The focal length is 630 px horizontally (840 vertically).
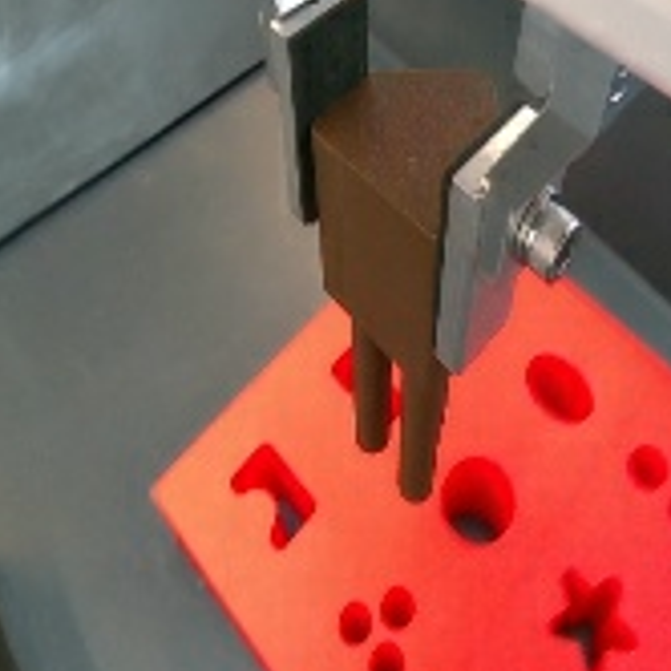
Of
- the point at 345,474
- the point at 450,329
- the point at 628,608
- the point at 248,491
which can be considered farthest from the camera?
the point at 248,491

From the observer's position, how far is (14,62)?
1.575 ft

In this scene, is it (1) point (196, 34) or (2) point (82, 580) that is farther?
(1) point (196, 34)

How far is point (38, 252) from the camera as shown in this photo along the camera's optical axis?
47.4 cm

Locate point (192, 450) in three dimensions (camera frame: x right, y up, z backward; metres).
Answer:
(-0.075, -0.046, -0.333)

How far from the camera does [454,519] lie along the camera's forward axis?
0.35 meters

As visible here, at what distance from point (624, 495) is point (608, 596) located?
0.126ft

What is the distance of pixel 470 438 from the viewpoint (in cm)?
32.2

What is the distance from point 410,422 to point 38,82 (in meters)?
0.43

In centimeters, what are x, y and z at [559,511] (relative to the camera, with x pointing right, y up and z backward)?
(11.0, -6.5, -30.0)

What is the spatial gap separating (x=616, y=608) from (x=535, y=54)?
0.24 m

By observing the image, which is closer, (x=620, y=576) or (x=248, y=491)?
(x=620, y=576)

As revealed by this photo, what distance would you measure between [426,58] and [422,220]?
0.43m

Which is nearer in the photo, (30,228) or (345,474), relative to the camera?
(345,474)

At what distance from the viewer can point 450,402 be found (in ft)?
1.09

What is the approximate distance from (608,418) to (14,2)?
1.519 ft

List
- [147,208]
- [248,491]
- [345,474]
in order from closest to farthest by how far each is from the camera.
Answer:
[345,474] < [248,491] < [147,208]

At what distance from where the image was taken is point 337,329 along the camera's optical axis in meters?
0.36

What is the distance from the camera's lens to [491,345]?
34.6 centimetres

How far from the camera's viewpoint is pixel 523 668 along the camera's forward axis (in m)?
0.27

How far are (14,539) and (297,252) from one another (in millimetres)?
225

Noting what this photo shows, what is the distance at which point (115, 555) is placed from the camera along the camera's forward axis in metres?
0.36

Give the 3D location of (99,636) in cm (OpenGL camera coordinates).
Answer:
(-12.9, -12.3, -34.2)
